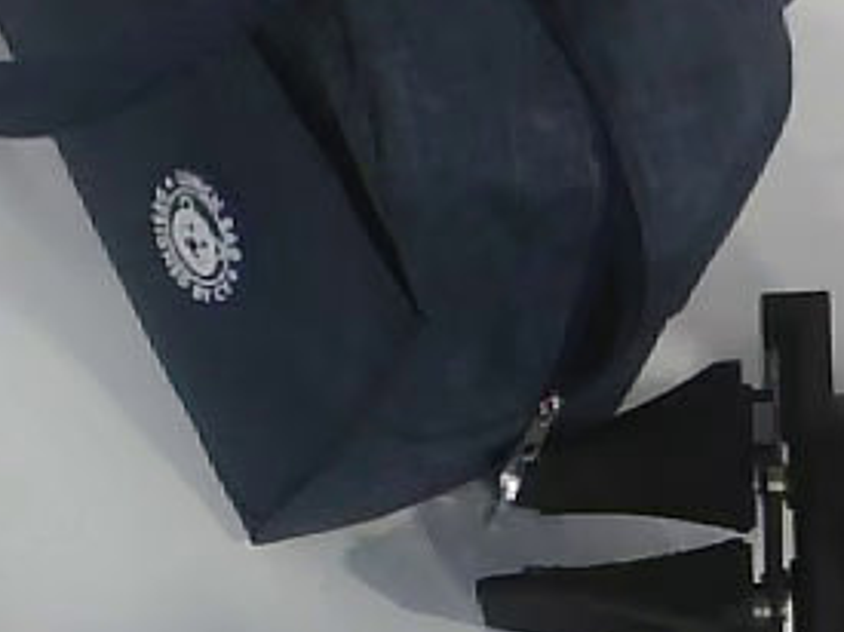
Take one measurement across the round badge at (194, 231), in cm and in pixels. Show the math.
True size ≈ 3.4 cm
Edges: (174, 171), (218, 302)
Size in pixels = √((218 − 174)² + (302 − 171)²) = 138 px
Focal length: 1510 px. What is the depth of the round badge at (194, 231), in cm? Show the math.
Depth = focal length × true size ÷ size in pixels = 1510 × 3.4 ÷ 138 = 37.2 cm
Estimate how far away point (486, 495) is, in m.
0.467
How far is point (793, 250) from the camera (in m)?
0.531
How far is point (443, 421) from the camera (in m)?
0.365
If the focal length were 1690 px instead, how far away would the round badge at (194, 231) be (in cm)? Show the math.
Depth = focal length × true size ÷ size in pixels = 1690 × 3.4 ÷ 138 = 41.6 cm
